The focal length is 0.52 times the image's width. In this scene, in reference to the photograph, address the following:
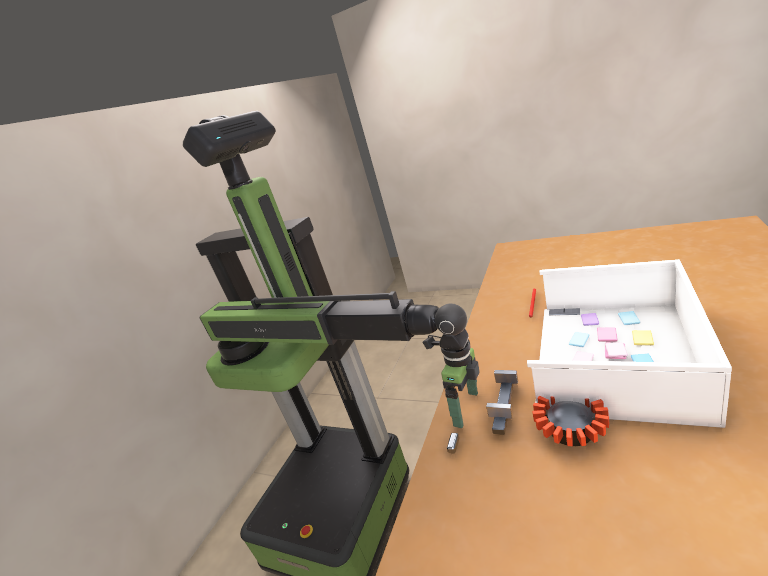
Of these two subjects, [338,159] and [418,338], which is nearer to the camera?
[418,338]

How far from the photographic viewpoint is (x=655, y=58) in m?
2.196

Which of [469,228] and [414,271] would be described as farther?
[414,271]

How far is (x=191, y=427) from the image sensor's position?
1.849m

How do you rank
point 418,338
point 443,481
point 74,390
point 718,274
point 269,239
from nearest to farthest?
1. point 443,481
2. point 269,239
3. point 718,274
4. point 74,390
5. point 418,338

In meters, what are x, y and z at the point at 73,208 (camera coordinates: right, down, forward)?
(-1.122, -0.287, 1.474)

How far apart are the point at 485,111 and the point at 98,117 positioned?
2.102 meters

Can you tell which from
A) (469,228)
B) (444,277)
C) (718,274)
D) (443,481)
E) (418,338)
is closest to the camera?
(443,481)

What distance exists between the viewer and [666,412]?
844 mm

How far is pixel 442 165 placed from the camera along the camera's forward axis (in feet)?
9.518

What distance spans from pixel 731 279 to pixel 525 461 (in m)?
0.910

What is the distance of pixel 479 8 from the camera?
2.372 metres

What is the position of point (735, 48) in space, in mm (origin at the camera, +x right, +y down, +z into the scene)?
(1778, -1211, 2064)

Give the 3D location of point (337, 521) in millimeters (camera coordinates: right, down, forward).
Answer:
(-167, 837, 1464)

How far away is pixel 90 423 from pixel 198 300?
0.647 m

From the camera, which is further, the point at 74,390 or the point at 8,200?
the point at 74,390

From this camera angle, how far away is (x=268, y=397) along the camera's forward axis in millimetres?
2295

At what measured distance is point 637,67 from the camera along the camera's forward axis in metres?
2.242

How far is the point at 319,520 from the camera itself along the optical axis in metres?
1.487

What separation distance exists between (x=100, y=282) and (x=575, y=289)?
168.4cm

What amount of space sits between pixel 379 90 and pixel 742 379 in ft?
8.516

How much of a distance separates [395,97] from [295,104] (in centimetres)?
67.6

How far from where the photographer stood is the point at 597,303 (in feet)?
4.109
